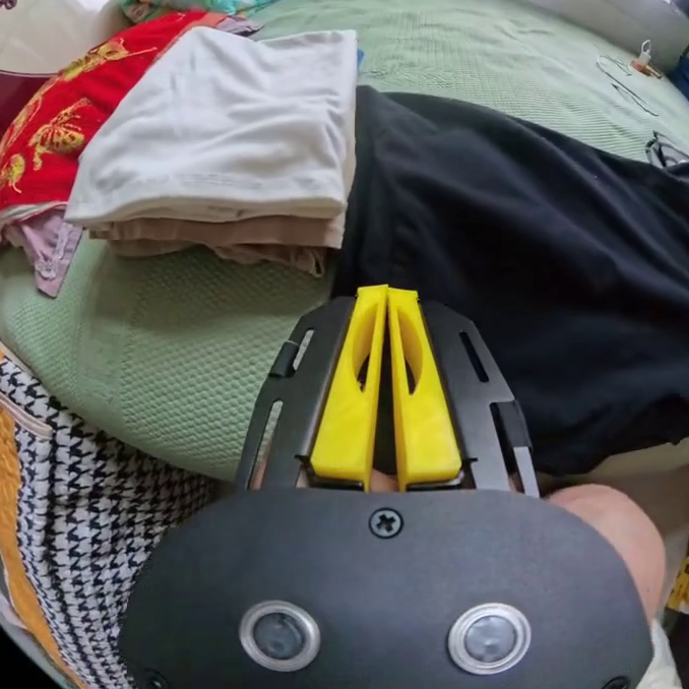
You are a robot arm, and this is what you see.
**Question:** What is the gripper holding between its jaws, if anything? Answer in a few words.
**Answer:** Nothing, it's empty

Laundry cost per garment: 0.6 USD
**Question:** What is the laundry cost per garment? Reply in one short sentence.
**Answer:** The laundry cost is 0.6 USD per garment.

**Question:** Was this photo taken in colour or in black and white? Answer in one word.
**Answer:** Colour

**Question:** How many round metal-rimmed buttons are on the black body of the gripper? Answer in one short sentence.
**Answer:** There are two round metal-rimmed buttons.

**Question:** So how far is pixel (215,314) from the spot at (550,259)?
**Answer:** 13.1 inches

**Question:** quick q: the spot at (550,259) farther from cam than pixel (527,65)?
**Answer:** no

